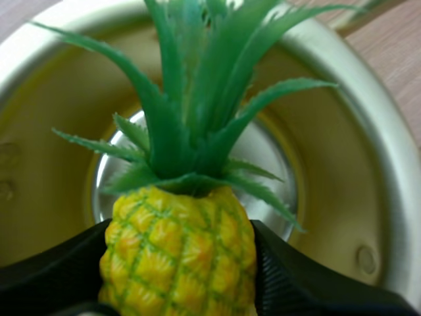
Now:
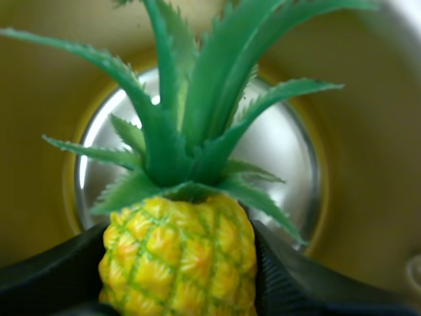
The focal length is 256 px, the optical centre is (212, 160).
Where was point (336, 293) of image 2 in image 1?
on the gripper
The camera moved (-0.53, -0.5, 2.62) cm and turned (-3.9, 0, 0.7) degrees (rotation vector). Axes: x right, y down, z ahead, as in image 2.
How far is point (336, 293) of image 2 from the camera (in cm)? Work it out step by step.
Match in image 1: it moves with the camera, so can't triangulate
Estimated depth ≈ 5.5 cm
